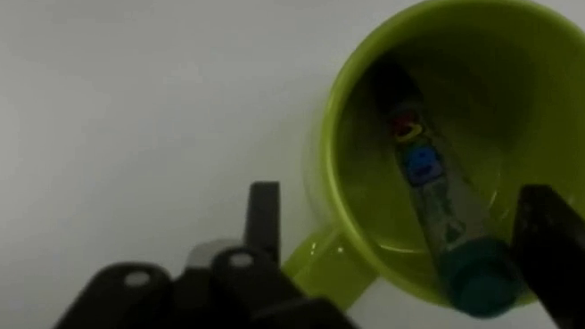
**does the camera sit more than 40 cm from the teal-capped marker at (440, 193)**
no

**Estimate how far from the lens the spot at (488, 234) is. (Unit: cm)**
18 cm

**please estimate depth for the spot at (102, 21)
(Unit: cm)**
26 cm

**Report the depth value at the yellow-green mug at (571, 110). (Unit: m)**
0.19 m

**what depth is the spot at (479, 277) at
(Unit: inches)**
7 in

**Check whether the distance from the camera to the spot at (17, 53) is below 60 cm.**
yes

